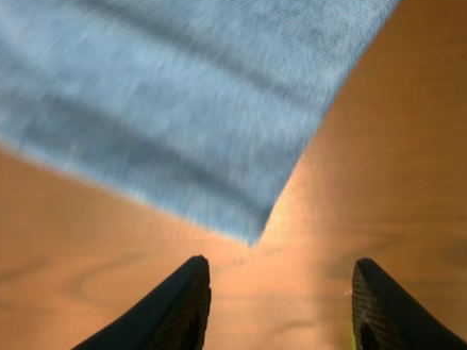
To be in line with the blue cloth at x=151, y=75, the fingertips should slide 73 millimetres left.
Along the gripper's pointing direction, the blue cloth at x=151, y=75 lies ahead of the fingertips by 122 millimetres.
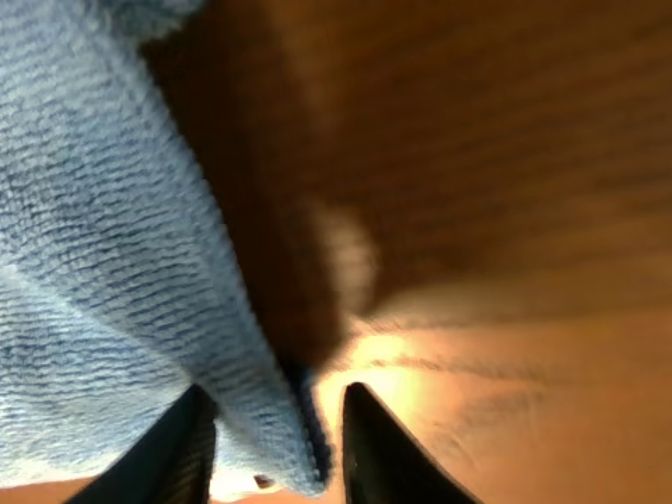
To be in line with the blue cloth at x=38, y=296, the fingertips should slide 61 millimetres left.
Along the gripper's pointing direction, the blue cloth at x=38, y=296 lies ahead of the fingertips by 28 millimetres.
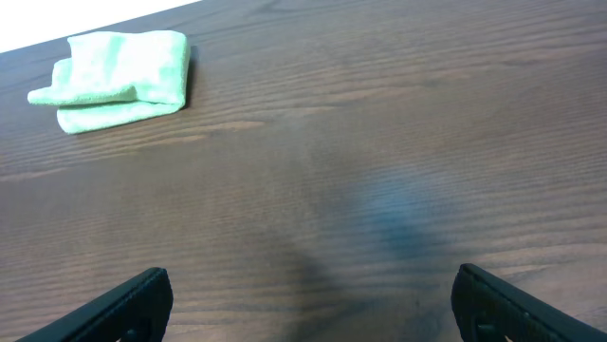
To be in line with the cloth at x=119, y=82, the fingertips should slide 209 millimetres left.
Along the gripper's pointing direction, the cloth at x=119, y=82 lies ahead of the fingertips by 279 millimetres.
